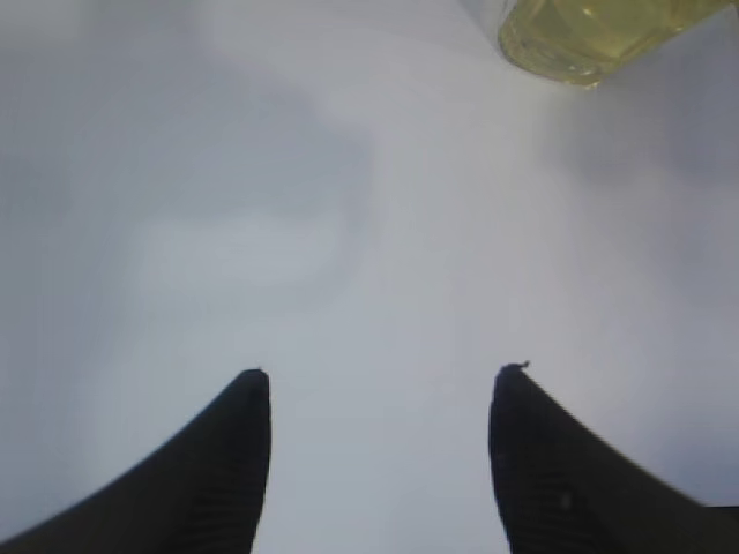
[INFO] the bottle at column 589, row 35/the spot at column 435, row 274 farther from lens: spot at column 435, row 274
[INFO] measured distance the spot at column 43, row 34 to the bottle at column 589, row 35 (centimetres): 26
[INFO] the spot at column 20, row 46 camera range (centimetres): 29
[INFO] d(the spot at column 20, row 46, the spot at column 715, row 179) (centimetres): 35
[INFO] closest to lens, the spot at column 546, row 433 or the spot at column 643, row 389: spot at column 546, row 433
